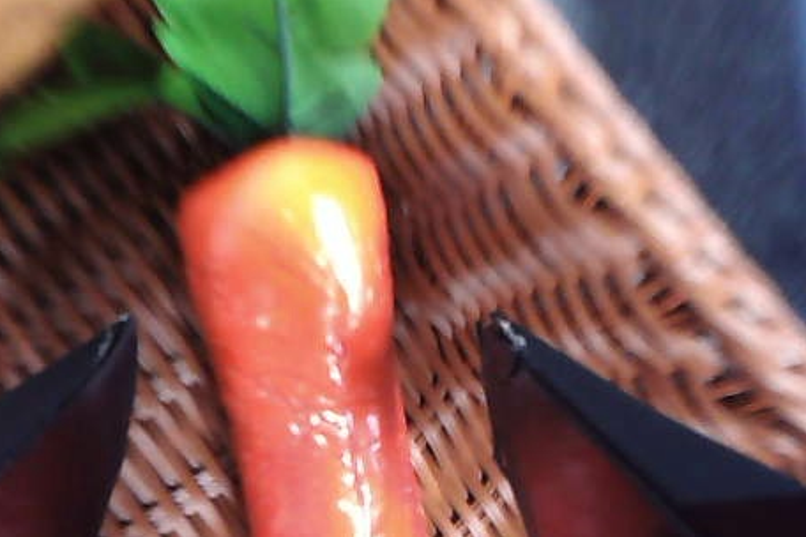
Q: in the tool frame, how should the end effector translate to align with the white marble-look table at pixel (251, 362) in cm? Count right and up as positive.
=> White marble-look table not visible
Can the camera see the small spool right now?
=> Nope
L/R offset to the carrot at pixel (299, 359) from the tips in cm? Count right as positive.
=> -0.3
